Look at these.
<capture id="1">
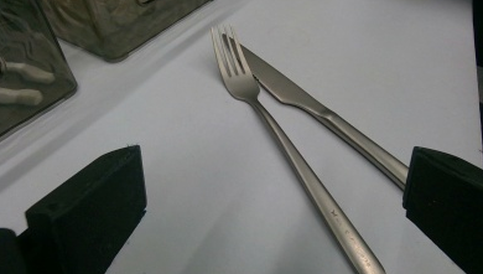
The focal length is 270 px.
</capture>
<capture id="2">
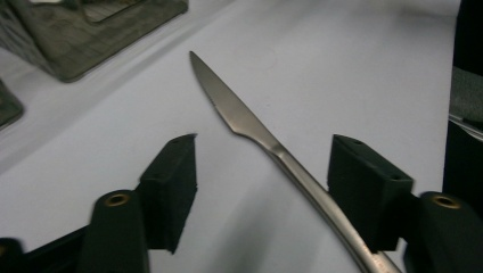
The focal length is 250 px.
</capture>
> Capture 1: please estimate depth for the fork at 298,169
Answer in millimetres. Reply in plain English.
Somewhere near 157 mm.
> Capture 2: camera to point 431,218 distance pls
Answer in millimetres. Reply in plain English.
That's 59 mm.
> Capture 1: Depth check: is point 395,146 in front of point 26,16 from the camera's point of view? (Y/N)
N
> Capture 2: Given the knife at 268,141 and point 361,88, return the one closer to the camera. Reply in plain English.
Should be the knife at 268,141.
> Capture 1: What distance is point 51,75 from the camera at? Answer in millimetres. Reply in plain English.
169 mm from the camera.
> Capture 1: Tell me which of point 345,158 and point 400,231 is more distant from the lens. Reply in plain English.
Point 345,158 is more distant.
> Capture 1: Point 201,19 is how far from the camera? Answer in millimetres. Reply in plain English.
Around 262 mm.
